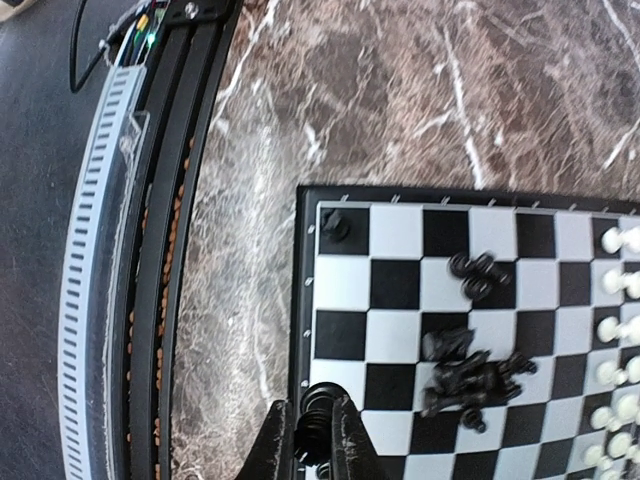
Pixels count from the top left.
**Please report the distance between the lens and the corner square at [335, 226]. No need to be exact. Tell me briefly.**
The camera is separated from the corner square at [335, 226] by 20 cm.

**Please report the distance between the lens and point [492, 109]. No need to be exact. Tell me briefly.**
The camera is separated from point [492, 109] by 22 cm.

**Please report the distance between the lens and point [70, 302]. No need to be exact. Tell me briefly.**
The camera is separated from point [70, 302] by 24 cm.

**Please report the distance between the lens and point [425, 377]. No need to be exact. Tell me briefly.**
The camera is separated from point [425, 377] by 19 cm.

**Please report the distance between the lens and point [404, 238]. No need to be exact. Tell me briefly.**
The camera is separated from point [404, 238] by 20 cm.

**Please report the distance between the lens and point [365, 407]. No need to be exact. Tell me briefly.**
The camera is separated from point [365, 407] by 19 cm.

